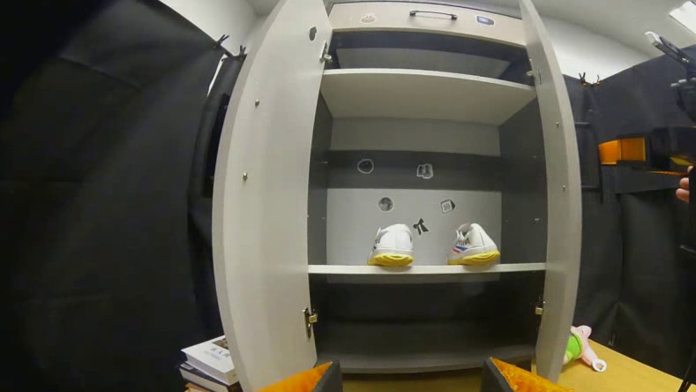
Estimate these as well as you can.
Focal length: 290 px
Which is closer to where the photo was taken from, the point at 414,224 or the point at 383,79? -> the point at 383,79
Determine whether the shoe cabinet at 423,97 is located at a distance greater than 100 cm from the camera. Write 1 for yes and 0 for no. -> 0
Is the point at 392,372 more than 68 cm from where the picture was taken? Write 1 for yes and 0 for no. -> 0
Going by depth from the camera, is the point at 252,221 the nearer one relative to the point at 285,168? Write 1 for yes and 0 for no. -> 1
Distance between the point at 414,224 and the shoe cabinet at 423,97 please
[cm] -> about 37.4 cm
